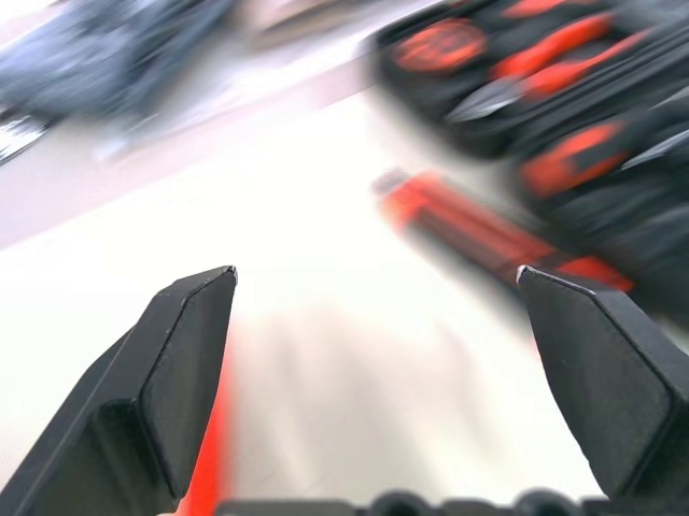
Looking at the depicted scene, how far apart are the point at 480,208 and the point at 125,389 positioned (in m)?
0.196

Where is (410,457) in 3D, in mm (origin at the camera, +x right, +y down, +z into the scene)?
(27, 78, 168)

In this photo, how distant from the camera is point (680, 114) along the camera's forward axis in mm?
237

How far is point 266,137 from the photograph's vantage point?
300 mm

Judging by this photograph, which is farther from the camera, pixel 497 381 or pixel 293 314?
pixel 293 314

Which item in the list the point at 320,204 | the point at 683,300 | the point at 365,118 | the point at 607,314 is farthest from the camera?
the point at 365,118

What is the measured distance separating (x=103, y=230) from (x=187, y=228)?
57 millimetres

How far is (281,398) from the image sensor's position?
189mm

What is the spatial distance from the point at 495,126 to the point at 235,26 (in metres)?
0.285

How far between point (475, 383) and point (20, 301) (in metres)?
0.251

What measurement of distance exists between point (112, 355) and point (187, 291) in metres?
0.018

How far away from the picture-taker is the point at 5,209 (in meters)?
0.292

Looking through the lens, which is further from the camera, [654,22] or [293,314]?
[654,22]

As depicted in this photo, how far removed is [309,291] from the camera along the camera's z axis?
220 mm

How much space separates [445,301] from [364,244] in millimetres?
55

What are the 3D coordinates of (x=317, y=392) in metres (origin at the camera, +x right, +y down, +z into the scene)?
(-0.012, 0.058, 0.188)

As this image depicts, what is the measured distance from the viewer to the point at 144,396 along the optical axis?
60 mm

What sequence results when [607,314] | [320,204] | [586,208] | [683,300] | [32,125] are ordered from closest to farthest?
[607,314], [683,300], [586,208], [320,204], [32,125]

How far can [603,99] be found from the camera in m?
0.240

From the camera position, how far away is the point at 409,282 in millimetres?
215

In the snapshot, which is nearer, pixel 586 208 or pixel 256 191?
pixel 586 208

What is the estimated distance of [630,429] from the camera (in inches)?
2.59

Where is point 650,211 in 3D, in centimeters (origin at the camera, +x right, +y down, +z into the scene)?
(14.8, -2.5, 20.1)
